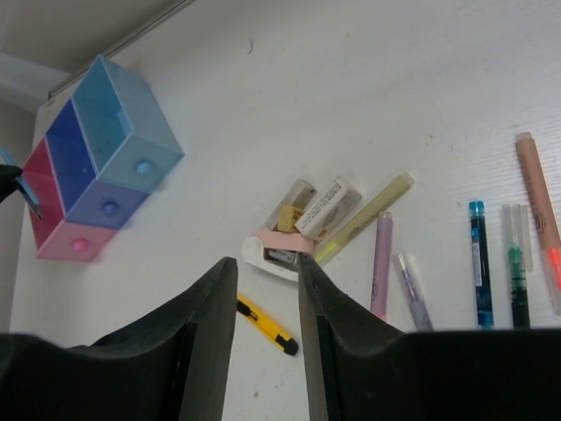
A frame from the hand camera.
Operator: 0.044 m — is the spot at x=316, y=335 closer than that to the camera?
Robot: nope
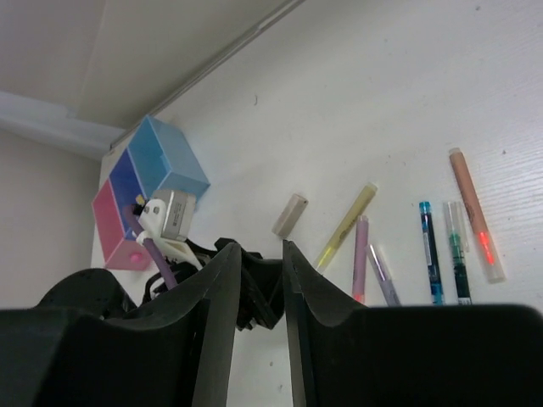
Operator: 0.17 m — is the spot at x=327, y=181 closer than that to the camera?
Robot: nope
